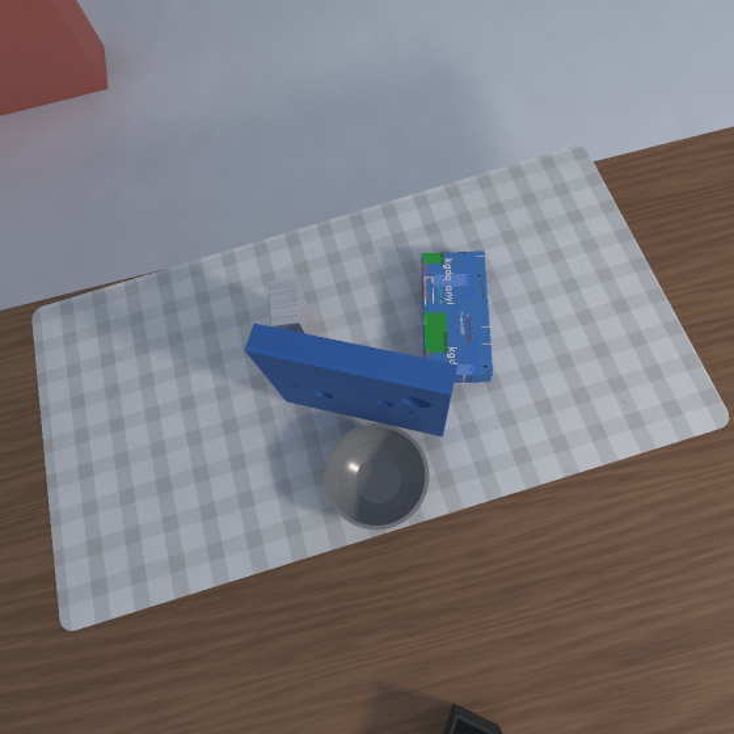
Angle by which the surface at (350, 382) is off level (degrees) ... 90
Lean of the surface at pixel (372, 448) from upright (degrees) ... 52
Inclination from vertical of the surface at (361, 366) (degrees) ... 90
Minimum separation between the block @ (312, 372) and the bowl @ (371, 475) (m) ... 0.007
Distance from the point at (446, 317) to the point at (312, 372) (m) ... 0.163
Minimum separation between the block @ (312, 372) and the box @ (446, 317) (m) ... 0.024
